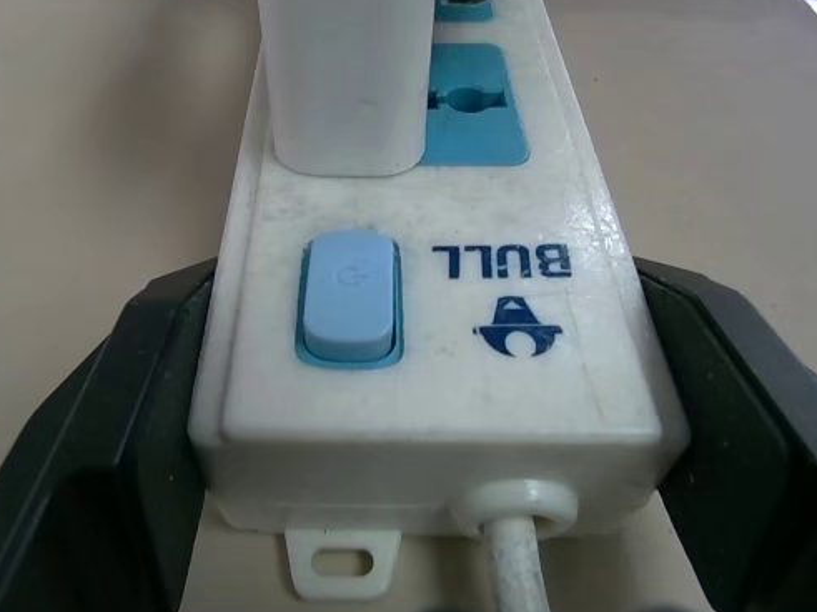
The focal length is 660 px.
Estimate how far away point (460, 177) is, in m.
0.10
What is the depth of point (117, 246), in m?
0.13
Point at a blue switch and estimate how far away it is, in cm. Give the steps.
Location: (348, 300)
Edges: (302, 298), (398, 298)
Size in the image = 398 − 302 = 96 px
Real size ≈ 1.2 cm
Distance from the camera = focal length × real size / size in the image = 660 × 1.2 / 96 = 8.2 cm
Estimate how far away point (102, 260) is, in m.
0.13
